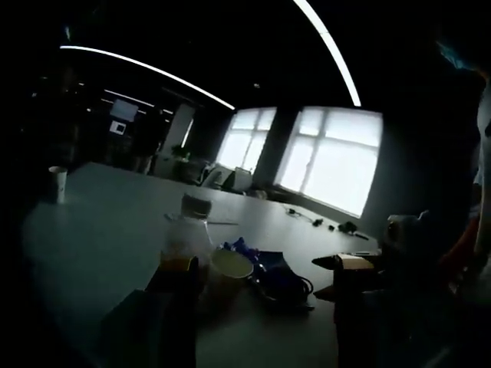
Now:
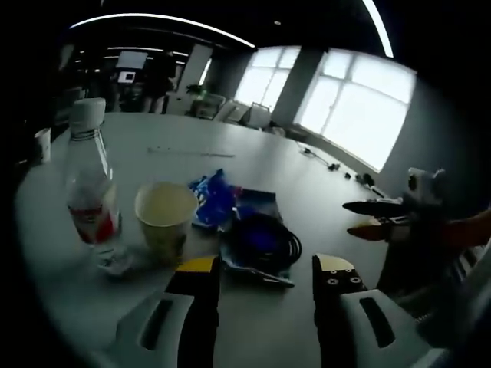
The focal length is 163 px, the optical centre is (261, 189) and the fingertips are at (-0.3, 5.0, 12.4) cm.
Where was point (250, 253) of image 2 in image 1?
[280, 292]
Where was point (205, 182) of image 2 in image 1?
[234, 248]
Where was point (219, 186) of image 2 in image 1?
[242, 250]
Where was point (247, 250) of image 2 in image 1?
[278, 291]
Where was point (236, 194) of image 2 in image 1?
[256, 255]
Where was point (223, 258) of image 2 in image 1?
[266, 296]
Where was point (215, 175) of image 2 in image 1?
[238, 242]
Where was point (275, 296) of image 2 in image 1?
[301, 318]
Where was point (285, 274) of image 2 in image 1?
[305, 304]
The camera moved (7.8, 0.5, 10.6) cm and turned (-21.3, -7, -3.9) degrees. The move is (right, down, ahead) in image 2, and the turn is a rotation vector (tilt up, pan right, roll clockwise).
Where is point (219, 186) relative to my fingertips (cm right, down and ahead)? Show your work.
In image 1: (242, 250)
Lens distortion: small
Without the rotation = (242, 250) rotated by (21.3, 7, 3.9) degrees = (261, 186)
Shift in x = 261 - 219 = 42 px
Pixels from centre = 261 - 261 = 0 px
Depth = (focal length × move right - pixels from centre × move ahead) / shift = (163 × 7.8 - 0 × 10.6) / 42 = (1271.4 - 0) / 42 = 1271.4 / 42 = 30.3 cm
Right of the camera ≈ -8.1 cm
Down from the camera ≈ -0.6 cm
Offset = (right, down, depth) - fingertips = (-8.1, -0.6, 30.3) - (-0.3, 5.0, 12.4) = (-7.8, -5.6, 17.9) cm
Between the fingers? no
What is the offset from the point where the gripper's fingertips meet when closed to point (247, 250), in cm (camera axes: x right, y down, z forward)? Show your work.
In image 1: (278, 291)
Lens distortion: large, but it has little effect on this depth
Without the rotation = (278, 291) rotated by (21.3, 7, 3.9) degrees = (291, 222)
Shift in x = 291 - 247 = 44 px
Pixels from centre = 291 - 261 = 30 px
Depth = (focal length × move right - pixels from centre × move ahead) / shift = (163 × 7.8 - 30 × 10.6) / 44 = (1271.4 - 318) / 44 = 953.4 / 44 = 21.7 cm
Right of the camera ≈ -2.0 cm
Down from the camera ≈ 8.6 cm
Offset = (right, down, depth) - fingertips = (-2.0, 8.6, 21.7) - (-0.3, 5.0, 12.4) = (-1.7, 3.6, 9.3) cm
Between the fingers? no
